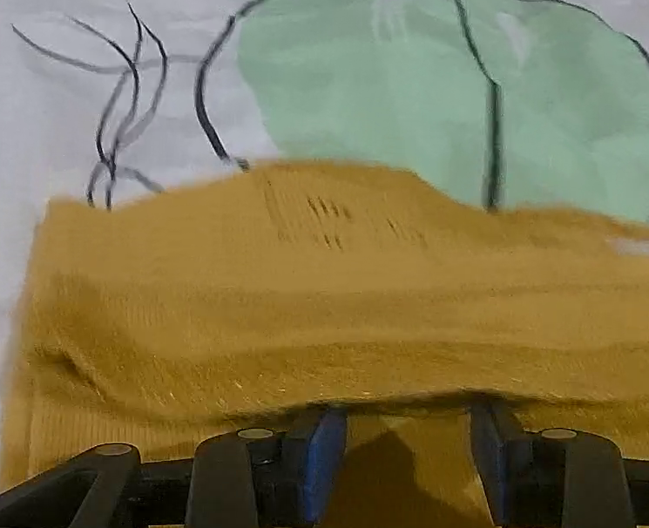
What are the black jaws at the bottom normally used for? gripping objects
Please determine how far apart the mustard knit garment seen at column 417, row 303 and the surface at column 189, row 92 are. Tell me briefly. Looks like 15.5 centimetres.
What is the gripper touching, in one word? fabric
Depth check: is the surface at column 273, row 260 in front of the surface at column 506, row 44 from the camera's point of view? Yes.
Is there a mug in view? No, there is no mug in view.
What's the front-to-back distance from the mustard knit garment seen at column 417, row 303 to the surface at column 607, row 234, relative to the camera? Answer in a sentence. The gap is 2.8 centimetres.
